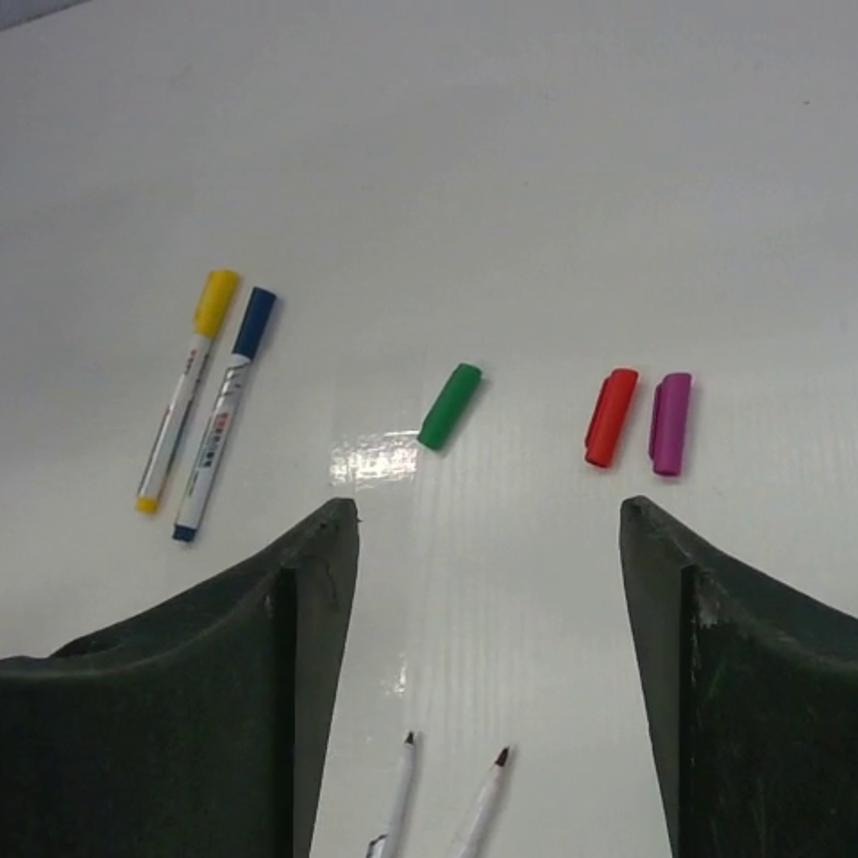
Prompt: Which side of the frame, right or left, would you cut away to lose the blue-capped pen at pixel (x=260, y=304) while keeping the red cap at pixel (x=614, y=403)?
Response: Left

Prompt: Suppose the image is mirrored across its vertical midline. Is the purple cap at pixel (x=669, y=415) then right or left of centre?
Response: Left

Prompt: If the image is turned a quarter turn counterclockwise, does the green cap at pixel (x=454, y=397) end up higher or lower than the yellow-capped pen at pixel (x=220, y=286)?
Response: Higher

Prompt: Would pushing the blue-capped pen at pixel (x=260, y=304) toward the purple cap at pixel (x=669, y=415) send it rightward in this image?
Response: Yes

Prompt: Which way, left or right, should the robot turn its wrist to bring the yellow-capped pen at pixel (x=220, y=286) to the middle of the picture?
Response: Left

